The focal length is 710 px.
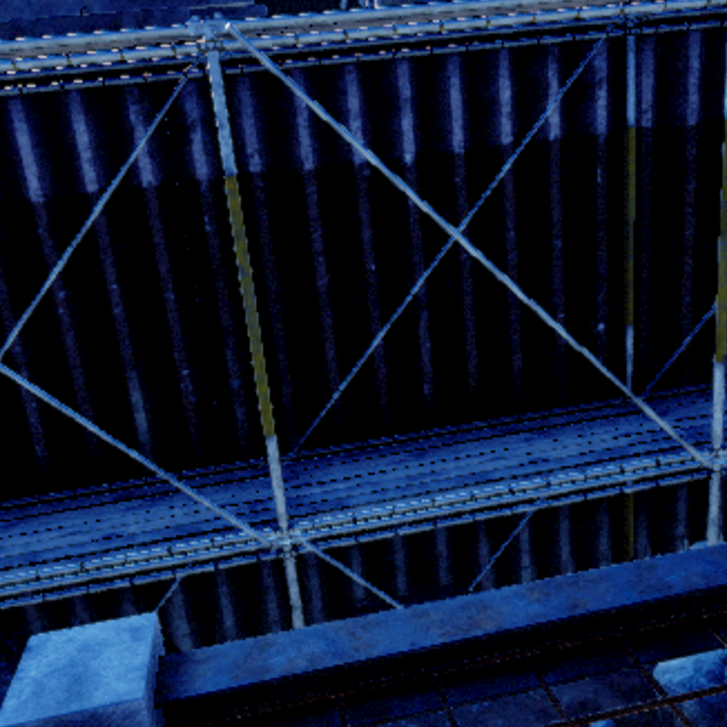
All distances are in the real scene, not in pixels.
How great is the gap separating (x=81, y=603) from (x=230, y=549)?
271cm

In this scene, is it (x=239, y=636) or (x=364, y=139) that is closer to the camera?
(x=364, y=139)

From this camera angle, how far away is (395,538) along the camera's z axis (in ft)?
26.5

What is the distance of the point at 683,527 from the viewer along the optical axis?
8783mm

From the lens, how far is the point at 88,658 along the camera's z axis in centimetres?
326

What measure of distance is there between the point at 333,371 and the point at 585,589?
13.7ft

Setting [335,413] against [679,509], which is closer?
[335,413]

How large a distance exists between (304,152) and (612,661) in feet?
16.6

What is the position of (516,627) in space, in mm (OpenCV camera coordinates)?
(723, 1259, 3404)

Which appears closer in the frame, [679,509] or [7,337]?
[7,337]

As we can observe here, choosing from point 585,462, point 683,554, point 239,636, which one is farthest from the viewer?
point 239,636

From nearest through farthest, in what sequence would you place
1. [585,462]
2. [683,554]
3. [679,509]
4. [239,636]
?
[683,554] → [585,462] → [239,636] → [679,509]

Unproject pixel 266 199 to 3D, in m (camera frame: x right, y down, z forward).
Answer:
(-0.94, -1.57, 6.84)

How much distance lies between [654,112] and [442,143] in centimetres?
226

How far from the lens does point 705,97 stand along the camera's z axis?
24.7 ft

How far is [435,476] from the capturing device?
6769mm

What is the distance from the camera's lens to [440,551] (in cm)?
824

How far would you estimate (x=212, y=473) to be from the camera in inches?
297

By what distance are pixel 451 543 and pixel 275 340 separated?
3220mm

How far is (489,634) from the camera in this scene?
3.38 m

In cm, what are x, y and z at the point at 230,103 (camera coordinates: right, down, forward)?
(-124, -241, 662)

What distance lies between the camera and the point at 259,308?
719 cm

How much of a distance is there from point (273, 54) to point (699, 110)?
4.42m
